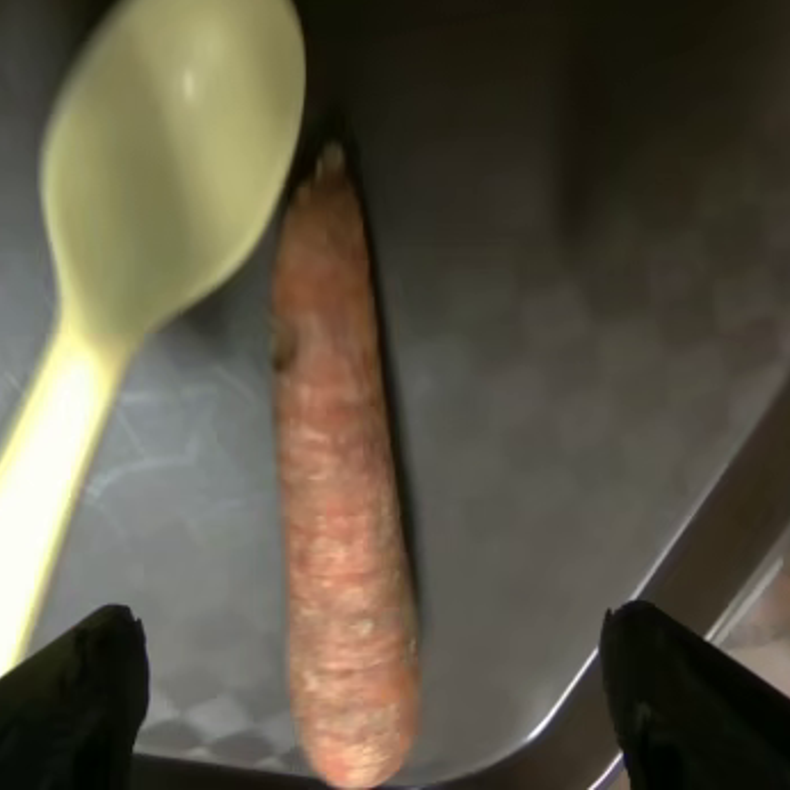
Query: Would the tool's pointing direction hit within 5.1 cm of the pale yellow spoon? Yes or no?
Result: no
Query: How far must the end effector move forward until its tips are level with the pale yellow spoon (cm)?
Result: 4.1
